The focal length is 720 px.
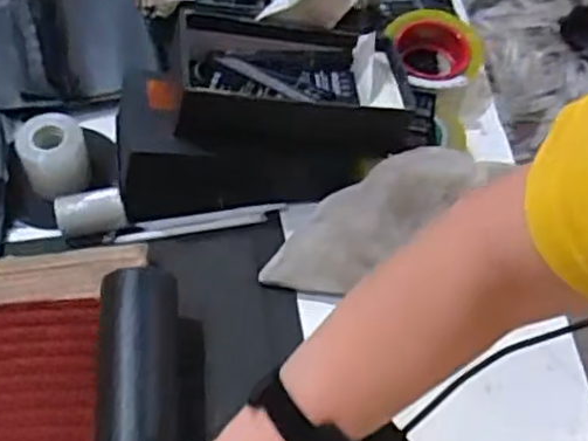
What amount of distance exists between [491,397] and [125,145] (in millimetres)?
393

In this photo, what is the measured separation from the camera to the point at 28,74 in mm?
801

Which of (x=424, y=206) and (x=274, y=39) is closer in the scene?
(x=424, y=206)

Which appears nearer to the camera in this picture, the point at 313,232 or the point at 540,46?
the point at 313,232

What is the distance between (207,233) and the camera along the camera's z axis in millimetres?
719

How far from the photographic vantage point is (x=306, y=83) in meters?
0.680

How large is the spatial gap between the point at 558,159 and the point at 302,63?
430mm

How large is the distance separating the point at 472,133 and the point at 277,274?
28.4 centimetres

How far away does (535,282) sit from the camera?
0.386 m

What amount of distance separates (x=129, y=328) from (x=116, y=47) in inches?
17.52

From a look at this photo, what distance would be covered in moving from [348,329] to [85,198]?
1.245 feet

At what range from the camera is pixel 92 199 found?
0.700m

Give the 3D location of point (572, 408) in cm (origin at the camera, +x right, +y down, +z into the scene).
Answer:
(23.1, 15.7, 62.3)

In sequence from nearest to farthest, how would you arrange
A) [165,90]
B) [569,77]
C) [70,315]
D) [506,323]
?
1. [506,323]
2. [70,315]
3. [165,90]
4. [569,77]

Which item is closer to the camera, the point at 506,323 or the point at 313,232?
the point at 506,323

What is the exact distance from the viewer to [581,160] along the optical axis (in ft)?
1.081

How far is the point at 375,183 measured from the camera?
0.667 m

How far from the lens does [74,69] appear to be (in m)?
0.830

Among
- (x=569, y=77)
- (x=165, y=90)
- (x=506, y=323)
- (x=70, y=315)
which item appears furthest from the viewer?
(x=569, y=77)

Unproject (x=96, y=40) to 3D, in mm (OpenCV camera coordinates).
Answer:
(-242, -220, 867)

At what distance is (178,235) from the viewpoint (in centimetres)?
71.5

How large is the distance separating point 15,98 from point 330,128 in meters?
0.358

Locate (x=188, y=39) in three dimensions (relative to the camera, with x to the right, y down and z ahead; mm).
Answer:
(-102, -175, 691)
